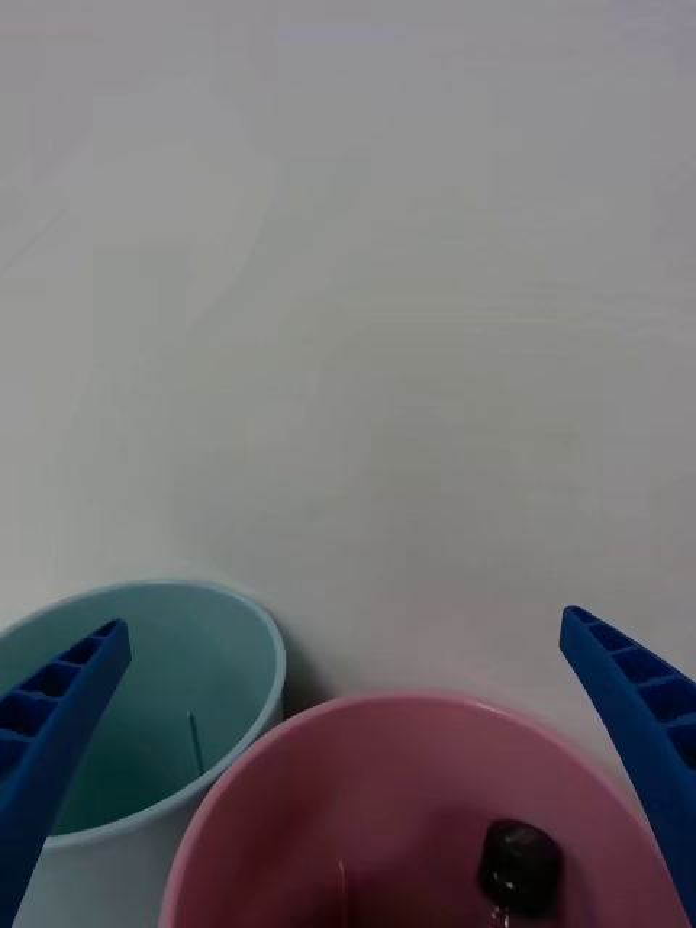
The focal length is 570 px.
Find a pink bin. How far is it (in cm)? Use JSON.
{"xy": [361, 783], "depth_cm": 26.0}
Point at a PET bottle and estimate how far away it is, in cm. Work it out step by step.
Position in the image: (519, 867)
Edges: (477, 873), (563, 873)
Size in pixels = 563 - 477 = 86 px
True size ≈ 3.5 cm
Distance = focal length * true size / size in pixels = 570 * 3.5 / 86 = 23.2 cm
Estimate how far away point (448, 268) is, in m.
0.204
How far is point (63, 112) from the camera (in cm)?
27.8
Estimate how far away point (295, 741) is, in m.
0.246
